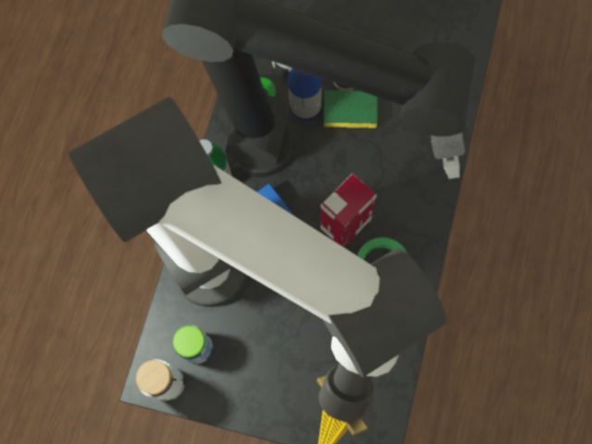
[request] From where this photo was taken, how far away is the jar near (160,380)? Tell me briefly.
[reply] That's 1.38 meters.
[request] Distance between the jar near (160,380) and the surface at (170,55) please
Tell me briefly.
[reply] I'd say 1.57 meters.
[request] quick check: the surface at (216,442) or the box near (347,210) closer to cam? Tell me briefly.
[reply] That would be the box near (347,210).
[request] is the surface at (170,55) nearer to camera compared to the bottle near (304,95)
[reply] no
